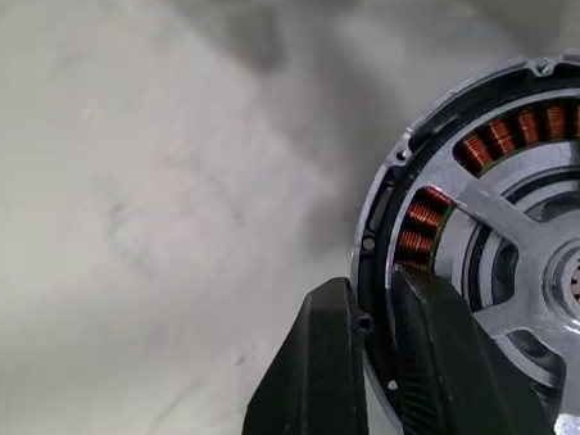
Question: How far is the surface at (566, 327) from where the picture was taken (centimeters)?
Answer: I'd estimate 8.9 cm.

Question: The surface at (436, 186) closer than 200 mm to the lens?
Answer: yep

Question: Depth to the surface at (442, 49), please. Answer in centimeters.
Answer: It's roughly 15.3 cm from the lens.

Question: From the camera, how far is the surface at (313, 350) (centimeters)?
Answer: Estimated at 7.0 cm.

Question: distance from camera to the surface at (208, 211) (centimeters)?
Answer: About 16.0 cm.

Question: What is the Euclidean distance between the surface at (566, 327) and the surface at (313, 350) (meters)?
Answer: approx 0.052 m

